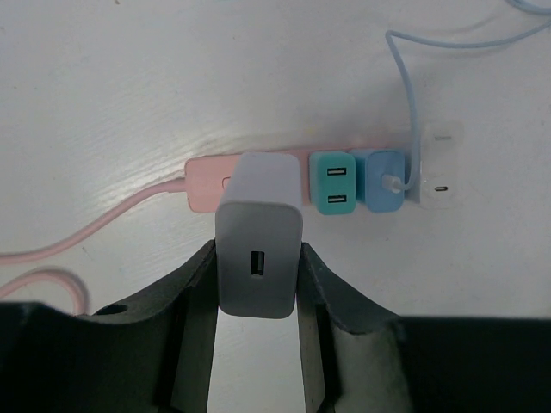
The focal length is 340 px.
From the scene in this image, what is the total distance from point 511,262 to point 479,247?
3.6cm

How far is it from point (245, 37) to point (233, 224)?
20.2 cm

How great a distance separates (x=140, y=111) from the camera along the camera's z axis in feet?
0.900

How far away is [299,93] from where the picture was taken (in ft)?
0.907

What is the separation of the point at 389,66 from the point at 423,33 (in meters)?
0.037

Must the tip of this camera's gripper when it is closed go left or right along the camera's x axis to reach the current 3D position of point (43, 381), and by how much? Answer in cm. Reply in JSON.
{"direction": "left", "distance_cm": 2.1}

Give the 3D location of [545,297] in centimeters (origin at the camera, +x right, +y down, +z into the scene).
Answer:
(26.0, 8.5, 32.0)

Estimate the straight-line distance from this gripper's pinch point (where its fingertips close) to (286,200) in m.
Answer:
0.036

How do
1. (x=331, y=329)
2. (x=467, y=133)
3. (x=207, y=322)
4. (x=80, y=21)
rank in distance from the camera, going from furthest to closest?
(x=467, y=133)
(x=80, y=21)
(x=207, y=322)
(x=331, y=329)

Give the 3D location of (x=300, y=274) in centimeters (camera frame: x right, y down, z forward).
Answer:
(0.9, 2.3, 11.9)

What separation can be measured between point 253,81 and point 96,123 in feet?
0.437

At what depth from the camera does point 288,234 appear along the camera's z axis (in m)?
0.122

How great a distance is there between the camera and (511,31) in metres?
0.274

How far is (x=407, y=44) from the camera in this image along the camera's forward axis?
0.893ft

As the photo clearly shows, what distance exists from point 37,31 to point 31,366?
31.5 cm

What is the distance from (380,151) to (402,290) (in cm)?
15.6

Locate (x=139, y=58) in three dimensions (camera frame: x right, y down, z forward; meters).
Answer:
(-0.108, -0.120, 0.267)

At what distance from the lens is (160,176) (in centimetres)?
28.5

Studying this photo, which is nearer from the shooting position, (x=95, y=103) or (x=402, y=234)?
(x=95, y=103)

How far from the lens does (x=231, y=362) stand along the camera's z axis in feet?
1.054

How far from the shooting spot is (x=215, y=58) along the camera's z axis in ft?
0.882

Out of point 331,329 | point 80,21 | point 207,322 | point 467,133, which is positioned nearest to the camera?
point 331,329

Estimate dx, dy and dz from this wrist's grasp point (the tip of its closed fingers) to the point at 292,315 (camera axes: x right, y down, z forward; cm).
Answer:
(2.3, 8.2, 16.4)

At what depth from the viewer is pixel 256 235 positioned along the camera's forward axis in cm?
12.4

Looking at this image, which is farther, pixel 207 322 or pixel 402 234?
pixel 402 234

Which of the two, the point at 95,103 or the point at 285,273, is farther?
the point at 95,103

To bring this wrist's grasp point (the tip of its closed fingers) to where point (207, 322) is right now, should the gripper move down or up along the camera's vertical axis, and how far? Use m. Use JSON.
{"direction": "down", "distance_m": 0.019}
